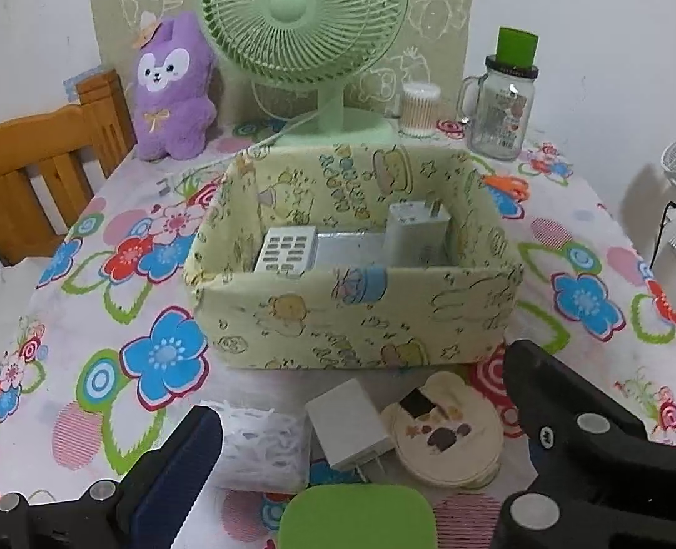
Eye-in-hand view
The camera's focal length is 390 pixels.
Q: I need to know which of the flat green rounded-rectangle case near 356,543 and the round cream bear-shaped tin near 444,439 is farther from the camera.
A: the round cream bear-shaped tin
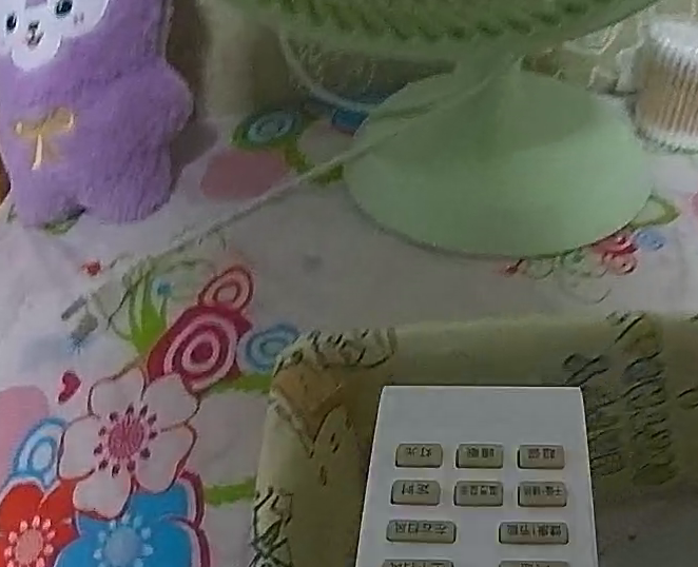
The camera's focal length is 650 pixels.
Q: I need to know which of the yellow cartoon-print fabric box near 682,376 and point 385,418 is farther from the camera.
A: the yellow cartoon-print fabric box near 682,376
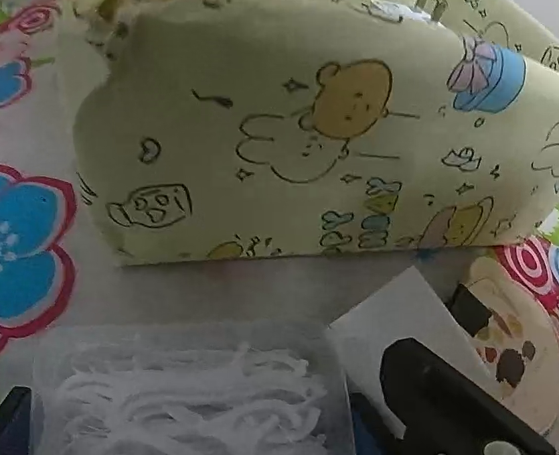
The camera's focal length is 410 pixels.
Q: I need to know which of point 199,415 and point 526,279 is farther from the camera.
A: point 526,279
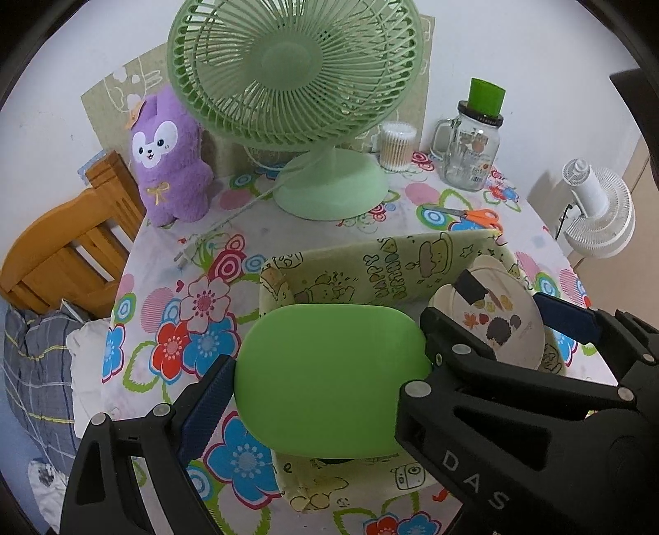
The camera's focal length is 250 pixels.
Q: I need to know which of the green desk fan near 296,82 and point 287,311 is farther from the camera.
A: the green desk fan near 296,82
